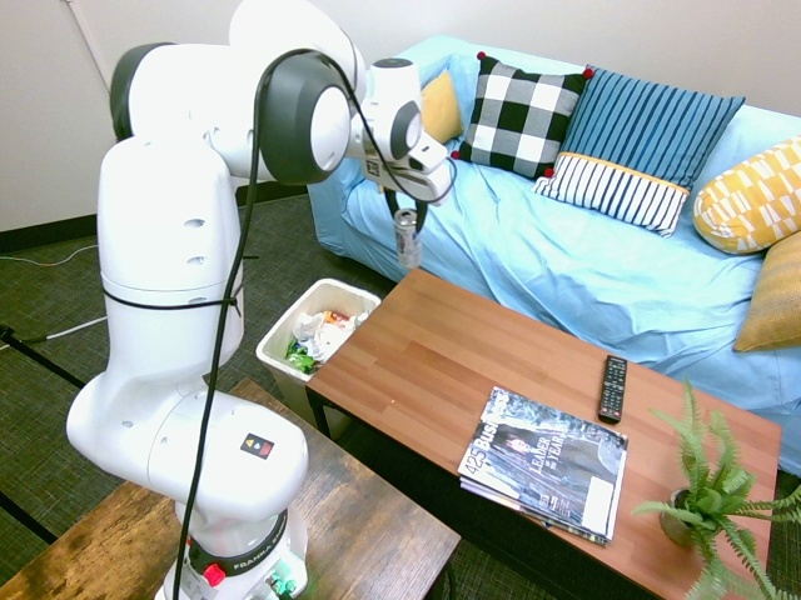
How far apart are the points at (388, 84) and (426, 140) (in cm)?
14.2
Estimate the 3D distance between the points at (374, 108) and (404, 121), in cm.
5.4
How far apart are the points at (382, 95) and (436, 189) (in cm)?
20.1
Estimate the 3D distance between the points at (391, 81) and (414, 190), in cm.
22.5
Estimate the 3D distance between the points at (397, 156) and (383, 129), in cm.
4.9
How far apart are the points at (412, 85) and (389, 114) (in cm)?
7.8
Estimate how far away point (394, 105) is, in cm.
78.0
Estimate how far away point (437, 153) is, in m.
0.901
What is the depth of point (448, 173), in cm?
92.2
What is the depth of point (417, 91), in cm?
82.4
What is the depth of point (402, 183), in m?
0.979
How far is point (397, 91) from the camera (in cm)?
79.0
